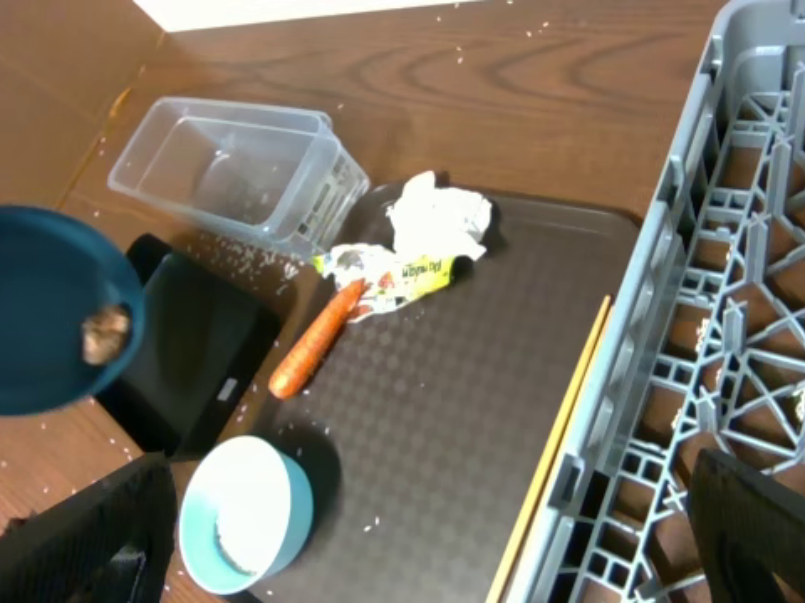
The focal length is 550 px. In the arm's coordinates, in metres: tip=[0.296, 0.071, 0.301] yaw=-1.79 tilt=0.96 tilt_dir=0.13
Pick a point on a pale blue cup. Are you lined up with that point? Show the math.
Pale blue cup: pixel (245, 469)
Where the gripper would land if lowered vertically: (649, 544)
Error right in the image ~ -0.326 m
Error up in the image ~ 0.061 m
Image right, in the arm's axes = (cos(yaw), sin(yaw)) = (cos(-1.79), sin(-1.79)) = (-0.217, -0.976)
Image up, in the arm's axes = (-sin(yaw), cos(yaw)) = (0.976, -0.217)
Move = error right * image right + error up * image up = -0.326 * (-0.217, -0.976) + 0.061 * (0.976, -0.217) = (0.130, 0.305) m
Goal = tip + move = (0.296, 0.071) + (0.130, 0.305) = (0.426, 0.376) m
Length of the move = sqrt(0.130**2 + 0.305**2) = 0.332 m
Lined up (within 0.02 m)? 0.332 >= 0.02, so no
